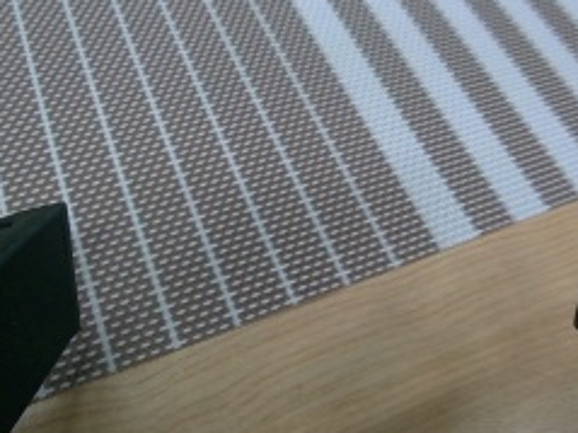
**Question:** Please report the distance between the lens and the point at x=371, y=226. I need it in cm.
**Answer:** 12.4

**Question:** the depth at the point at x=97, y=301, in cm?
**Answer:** 10.6

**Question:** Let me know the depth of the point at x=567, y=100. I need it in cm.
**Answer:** 15.6

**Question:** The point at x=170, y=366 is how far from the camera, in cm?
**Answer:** 10.2

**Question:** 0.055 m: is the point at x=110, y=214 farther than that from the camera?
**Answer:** Yes.

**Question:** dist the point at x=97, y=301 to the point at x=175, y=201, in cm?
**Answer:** 2.8

